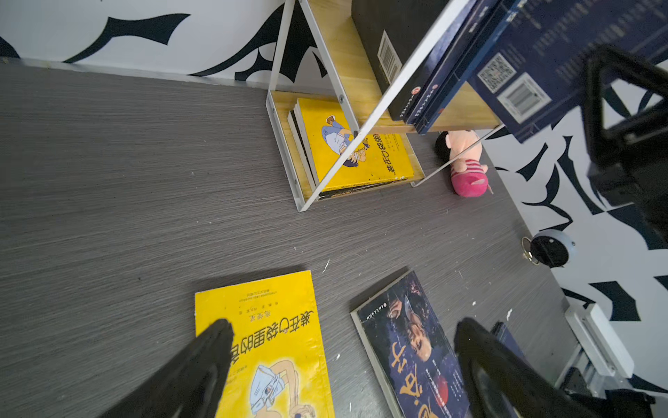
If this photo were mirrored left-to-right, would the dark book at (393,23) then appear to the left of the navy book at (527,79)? no
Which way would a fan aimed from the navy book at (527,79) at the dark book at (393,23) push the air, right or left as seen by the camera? left
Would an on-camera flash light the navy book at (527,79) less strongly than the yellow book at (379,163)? no
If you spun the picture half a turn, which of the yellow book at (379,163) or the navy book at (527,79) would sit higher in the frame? the yellow book
